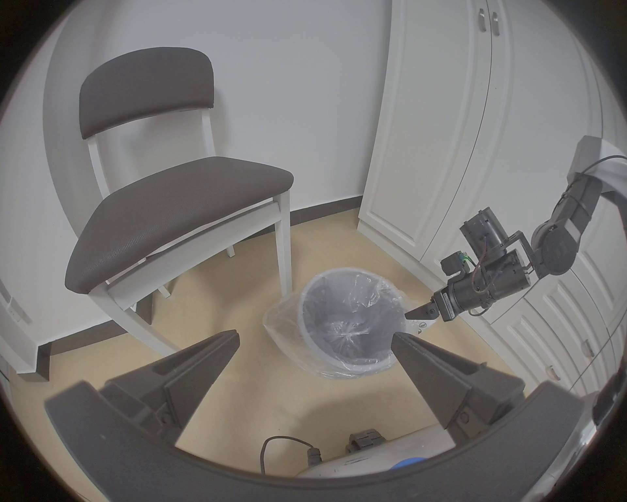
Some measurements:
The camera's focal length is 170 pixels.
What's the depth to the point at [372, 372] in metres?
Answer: ~0.232 m
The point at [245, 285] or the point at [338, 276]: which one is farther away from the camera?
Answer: the point at [245, 285]
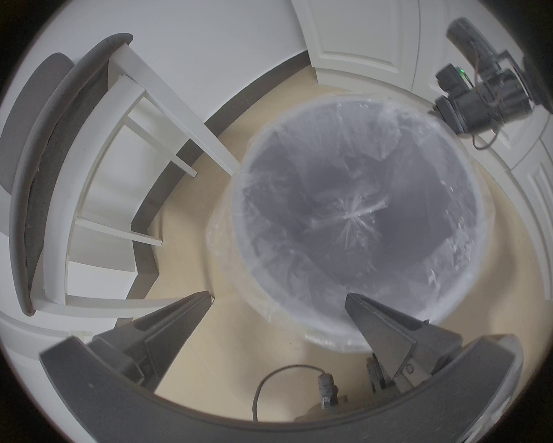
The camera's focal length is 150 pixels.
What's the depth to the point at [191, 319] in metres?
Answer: ~0.068 m
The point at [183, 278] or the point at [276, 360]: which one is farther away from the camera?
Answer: the point at [183, 278]
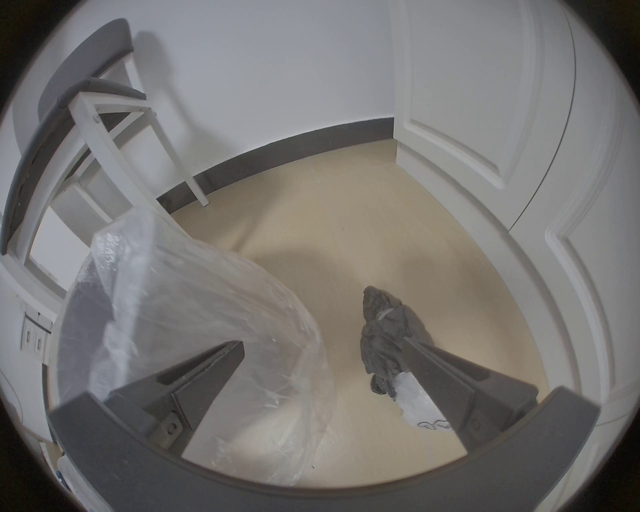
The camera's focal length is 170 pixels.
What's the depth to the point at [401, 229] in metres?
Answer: ~0.348 m
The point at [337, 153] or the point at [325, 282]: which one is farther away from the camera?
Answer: the point at [337, 153]
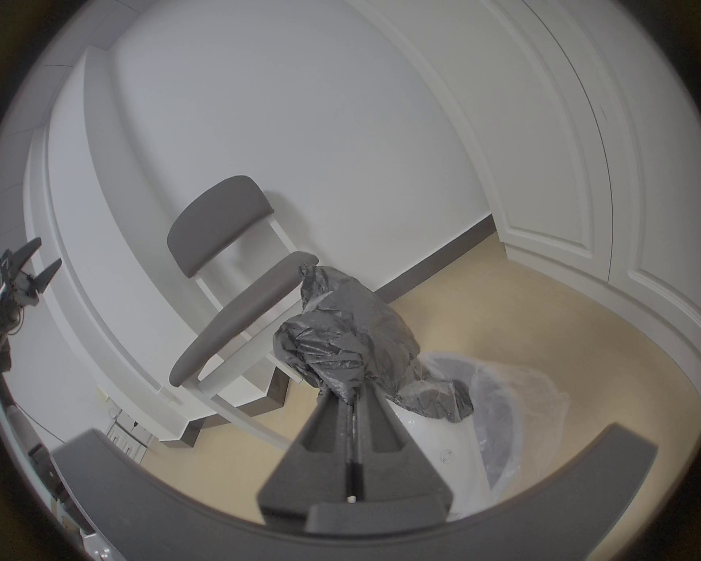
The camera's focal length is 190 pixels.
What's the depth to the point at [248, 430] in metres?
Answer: ~0.330 m
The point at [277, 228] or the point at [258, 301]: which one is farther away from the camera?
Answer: the point at [277, 228]
